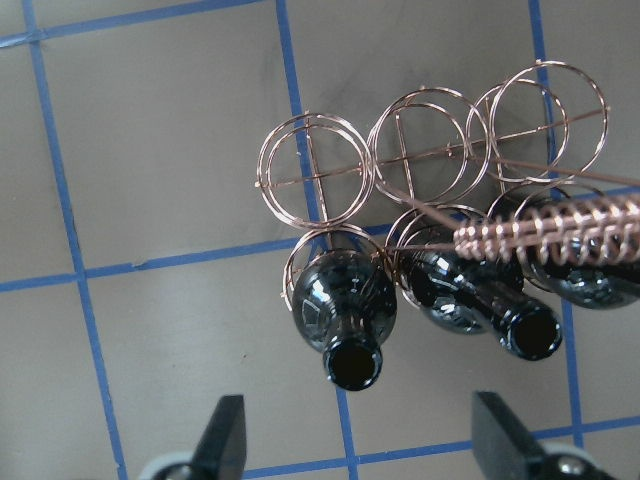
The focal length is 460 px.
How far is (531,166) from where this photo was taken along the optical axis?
0.45 m

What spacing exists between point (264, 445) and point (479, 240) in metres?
0.42

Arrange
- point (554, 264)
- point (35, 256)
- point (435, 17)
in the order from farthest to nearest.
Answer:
point (35, 256) → point (435, 17) → point (554, 264)

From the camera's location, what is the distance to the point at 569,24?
0.44 m

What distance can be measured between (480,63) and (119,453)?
542 millimetres

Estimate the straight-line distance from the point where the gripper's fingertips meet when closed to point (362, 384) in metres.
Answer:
0.05

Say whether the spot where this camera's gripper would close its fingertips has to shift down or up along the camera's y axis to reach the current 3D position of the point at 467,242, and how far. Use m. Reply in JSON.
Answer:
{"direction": "up", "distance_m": 0.058}

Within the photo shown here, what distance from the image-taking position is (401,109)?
1.325ft

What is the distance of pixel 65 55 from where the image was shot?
1.459 ft

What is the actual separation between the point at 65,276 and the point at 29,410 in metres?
0.15

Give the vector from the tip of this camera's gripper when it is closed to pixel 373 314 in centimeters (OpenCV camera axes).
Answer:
(1.7, -1.4, 11.5)

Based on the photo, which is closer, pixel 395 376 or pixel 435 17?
pixel 435 17

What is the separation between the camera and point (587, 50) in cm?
43.9

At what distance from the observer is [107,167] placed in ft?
1.50

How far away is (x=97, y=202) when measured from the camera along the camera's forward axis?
0.46 metres

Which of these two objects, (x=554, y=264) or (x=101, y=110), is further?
(x=101, y=110)

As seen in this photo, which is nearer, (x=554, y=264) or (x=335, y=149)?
(x=554, y=264)

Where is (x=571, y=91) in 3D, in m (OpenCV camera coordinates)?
(0.236, -0.140, 0.443)

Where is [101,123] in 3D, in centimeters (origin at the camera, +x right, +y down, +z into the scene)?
(-22.0, -11.1, 45.2)

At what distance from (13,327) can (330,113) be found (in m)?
0.39

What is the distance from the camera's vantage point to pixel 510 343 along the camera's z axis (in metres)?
0.21

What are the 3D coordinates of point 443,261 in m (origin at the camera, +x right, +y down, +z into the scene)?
(0.078, 0.016, 0.307)

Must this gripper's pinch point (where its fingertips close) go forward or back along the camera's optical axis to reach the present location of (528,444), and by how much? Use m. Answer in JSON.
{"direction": "back", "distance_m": 0.044}

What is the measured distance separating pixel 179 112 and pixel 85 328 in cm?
24.1

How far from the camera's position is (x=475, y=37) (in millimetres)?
439

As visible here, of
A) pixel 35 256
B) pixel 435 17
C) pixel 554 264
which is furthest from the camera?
pixel 35 256

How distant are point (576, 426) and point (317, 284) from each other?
0.37 metres
